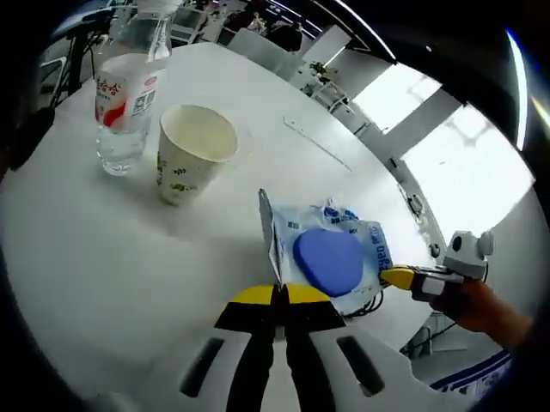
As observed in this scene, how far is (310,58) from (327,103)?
2.972 m

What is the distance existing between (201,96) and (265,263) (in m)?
0.327

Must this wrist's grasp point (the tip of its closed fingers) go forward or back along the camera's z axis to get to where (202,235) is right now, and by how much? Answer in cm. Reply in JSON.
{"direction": "forward", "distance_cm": 4.2}

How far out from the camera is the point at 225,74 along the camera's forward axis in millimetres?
422

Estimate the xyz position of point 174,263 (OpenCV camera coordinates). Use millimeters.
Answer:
(-94, 52, 134)

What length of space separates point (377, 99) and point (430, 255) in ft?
11.971

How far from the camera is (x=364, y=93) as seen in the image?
3.518 metres

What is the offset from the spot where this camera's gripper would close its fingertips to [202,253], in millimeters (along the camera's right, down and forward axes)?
(-71, -4, 33)

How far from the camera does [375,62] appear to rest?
10.664 ft

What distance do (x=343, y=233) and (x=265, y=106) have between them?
1.283ft

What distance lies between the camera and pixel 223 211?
0.197 meters

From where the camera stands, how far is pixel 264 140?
0.333 meters

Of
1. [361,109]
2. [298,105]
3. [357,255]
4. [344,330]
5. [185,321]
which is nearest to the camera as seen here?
[344,330]

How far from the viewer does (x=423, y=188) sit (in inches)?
81.52

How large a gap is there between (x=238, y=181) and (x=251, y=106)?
0.252 metres

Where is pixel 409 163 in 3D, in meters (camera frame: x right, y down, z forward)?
(2.087, -0.663, 2.340)

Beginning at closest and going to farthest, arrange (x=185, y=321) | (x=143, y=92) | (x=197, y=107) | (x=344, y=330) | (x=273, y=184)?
(x=344, y=330)
(x=143, y=92)
(x=185, y=321)
(x=197, y=107)
(x=273, y=184)

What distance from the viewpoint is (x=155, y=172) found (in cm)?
16.3

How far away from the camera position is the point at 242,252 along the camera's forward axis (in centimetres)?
18.5

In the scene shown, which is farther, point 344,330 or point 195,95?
point 195,95

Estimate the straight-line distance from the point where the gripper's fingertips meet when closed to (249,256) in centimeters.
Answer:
7.0

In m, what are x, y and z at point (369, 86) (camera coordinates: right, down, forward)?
(2.238, -2.955, 3.417)

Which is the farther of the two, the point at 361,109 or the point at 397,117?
the point at 361,109

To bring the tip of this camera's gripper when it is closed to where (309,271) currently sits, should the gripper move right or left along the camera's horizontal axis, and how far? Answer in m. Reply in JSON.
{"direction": "right", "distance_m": 0.030}

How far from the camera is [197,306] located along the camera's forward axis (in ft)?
0.415

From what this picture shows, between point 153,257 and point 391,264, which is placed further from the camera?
point 391,264

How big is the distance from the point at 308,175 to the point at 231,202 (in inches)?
7.84
